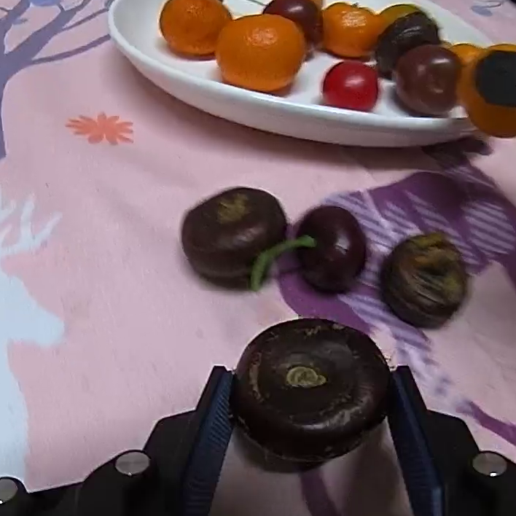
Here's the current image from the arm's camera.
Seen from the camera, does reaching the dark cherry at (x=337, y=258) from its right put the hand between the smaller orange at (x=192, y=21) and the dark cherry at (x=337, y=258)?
no
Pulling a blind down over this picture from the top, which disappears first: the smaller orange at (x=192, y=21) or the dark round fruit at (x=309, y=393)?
the smaller orange
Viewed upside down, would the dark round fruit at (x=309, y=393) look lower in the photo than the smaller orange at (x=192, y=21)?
no
